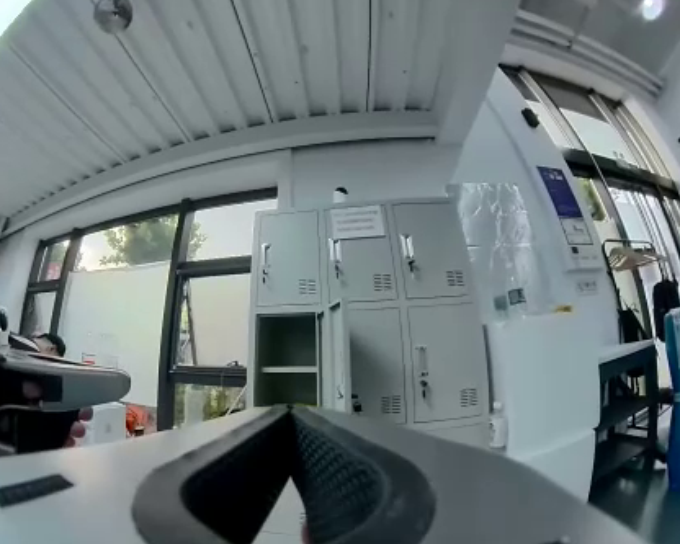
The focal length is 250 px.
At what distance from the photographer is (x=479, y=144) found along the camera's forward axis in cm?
178.0

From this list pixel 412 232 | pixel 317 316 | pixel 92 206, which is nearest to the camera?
pixel 317 316

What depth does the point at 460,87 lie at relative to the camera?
132.0 cm

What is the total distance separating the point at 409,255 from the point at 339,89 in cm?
133.2

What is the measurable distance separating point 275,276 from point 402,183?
1.147 m

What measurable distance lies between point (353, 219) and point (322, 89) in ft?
3.857

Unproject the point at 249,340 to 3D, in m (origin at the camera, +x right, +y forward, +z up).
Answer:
(-0.340, 0.873, -0.263)

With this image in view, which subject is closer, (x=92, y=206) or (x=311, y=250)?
(x=311, y=250)

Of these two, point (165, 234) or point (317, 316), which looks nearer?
point (317, 316)

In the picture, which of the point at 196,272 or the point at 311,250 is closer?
the point at 311,250

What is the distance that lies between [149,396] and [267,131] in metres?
2.282

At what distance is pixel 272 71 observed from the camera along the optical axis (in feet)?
4.344

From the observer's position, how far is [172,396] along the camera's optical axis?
1.429 m

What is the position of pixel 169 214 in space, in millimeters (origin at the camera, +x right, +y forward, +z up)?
(-1580, 1951, 562)

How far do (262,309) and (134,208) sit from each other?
210.4 cm

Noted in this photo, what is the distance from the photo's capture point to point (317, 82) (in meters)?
1.468

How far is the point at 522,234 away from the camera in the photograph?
1055 mm

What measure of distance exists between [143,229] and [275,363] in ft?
6.430

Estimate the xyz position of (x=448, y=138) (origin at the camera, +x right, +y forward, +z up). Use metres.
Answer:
(0.838, 1.722, 0.996)

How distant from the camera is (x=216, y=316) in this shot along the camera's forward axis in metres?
1.744

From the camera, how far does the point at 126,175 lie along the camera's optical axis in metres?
1.604

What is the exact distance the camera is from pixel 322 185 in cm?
164.4

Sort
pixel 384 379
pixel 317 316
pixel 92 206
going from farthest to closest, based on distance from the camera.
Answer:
1. pixel 92 206
2. pixel 317 316
3. pixel 384 379
